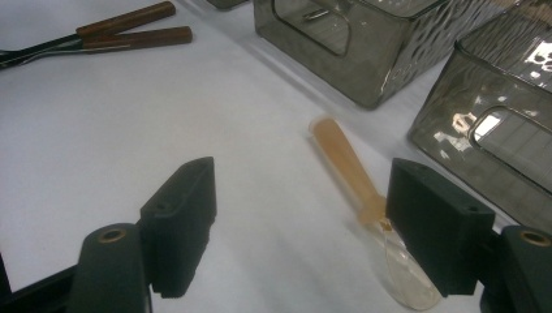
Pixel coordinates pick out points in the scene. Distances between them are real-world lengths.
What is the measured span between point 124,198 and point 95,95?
0.350ft

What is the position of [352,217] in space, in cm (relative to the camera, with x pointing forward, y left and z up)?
(17.3, -4.7, -3.6)

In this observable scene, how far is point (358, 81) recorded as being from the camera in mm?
210

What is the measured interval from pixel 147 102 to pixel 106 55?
82 millimetres

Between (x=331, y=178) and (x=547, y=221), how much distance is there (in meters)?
0.12

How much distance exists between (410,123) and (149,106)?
0.674 feet

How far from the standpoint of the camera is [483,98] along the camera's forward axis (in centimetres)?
14.8

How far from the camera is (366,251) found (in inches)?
6.33

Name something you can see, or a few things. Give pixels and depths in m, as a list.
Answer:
- plastic spoon (365, 201): 0.166 m

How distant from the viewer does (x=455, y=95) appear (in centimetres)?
16.0

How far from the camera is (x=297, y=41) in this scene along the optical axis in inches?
9.43

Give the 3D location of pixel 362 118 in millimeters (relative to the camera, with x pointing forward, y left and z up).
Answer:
(220, -68, 31)

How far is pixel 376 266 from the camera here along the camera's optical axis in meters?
0.16

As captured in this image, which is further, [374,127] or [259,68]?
[259,68]

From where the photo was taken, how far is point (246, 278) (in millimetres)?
152

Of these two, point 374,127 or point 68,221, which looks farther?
point 374,127

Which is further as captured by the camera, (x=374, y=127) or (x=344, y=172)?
(x=374, y=127)

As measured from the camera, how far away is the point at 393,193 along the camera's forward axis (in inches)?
3.80
